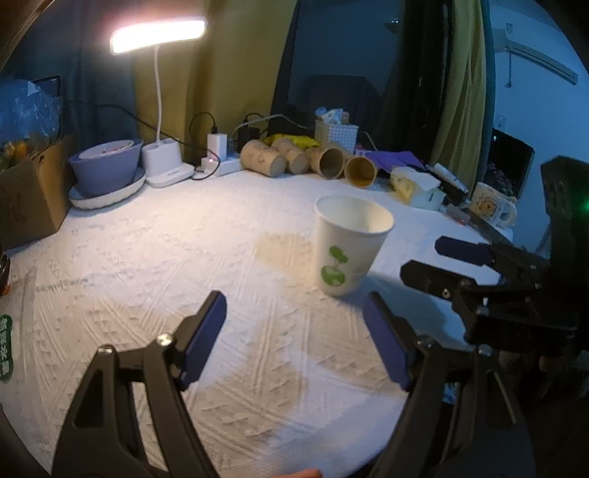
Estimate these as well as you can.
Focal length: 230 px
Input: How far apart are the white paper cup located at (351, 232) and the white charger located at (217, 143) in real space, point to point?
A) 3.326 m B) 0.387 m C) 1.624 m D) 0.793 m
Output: B
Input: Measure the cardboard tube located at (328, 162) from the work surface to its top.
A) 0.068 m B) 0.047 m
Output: A
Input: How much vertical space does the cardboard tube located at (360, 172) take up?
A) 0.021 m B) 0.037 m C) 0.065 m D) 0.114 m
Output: C
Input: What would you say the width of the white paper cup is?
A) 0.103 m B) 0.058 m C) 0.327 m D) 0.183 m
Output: B
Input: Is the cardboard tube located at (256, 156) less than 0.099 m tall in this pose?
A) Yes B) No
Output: A
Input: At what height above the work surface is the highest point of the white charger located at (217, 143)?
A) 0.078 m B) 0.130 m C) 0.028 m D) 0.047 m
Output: A
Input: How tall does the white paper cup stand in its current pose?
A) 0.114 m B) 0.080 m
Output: B
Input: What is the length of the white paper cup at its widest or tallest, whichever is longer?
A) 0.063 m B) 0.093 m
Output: B
